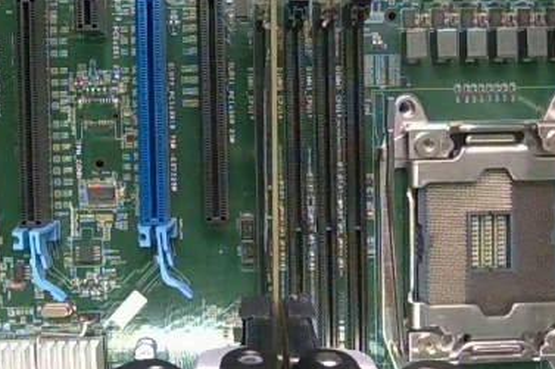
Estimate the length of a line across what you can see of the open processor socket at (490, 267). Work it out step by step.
Physical size ≈ 8.4 cm
Endpoints: (489, 123), (492, 362)
Size in the image = √((492 - 489)² + (362 - 123)²) = 239 px
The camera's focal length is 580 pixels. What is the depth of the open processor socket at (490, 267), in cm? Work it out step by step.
Distance = focal length × physical size / size in the image = 580 × 8.4 / 239 = 20.4 cm
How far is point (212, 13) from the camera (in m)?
0.198
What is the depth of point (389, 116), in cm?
20.3
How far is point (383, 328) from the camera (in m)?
0.203
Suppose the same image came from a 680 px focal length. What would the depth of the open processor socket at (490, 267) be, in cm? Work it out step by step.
Distance = focal length × physical size / size in the image = 680 × 8.4 / 239 = 23.9 cm
